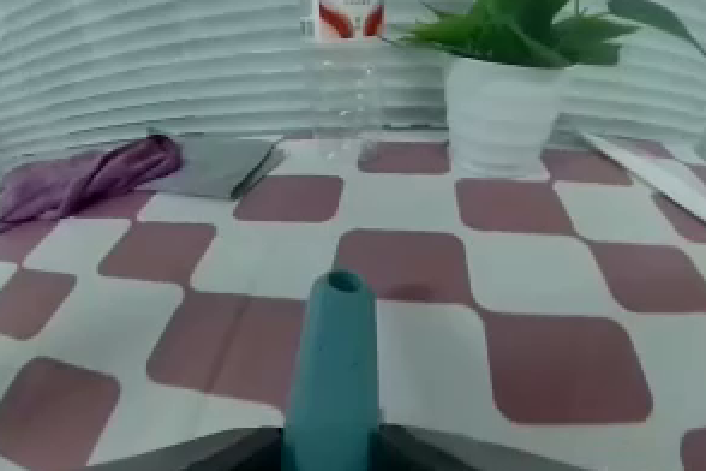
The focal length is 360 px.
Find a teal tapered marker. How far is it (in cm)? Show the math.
Location: (337, 361)
Edges: (290, 389), (379, 399)
Size in the image = sqrt((379 - 290)^2 + (399 - 389)^2) = 90 px
Actual size: about 2.8 cm
Distance = focal length * actual size / size in the image = 360 * 2.8 / 90 = 11.2 cm
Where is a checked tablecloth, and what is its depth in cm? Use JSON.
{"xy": [579, 361], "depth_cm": 16.1}
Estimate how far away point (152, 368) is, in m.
0.18
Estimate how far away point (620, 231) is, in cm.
22.9
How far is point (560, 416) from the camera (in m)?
0.14
